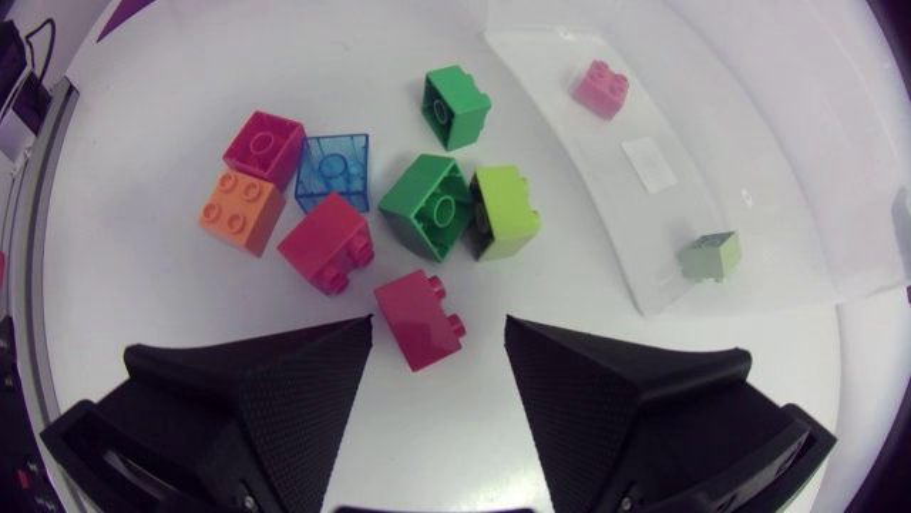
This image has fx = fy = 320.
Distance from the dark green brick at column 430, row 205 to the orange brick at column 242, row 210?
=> about 85 millimetres
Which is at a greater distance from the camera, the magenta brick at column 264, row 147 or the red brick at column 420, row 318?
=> the magenta brick
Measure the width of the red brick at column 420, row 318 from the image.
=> about 20 millimetres
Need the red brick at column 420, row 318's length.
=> about 32 millimetres
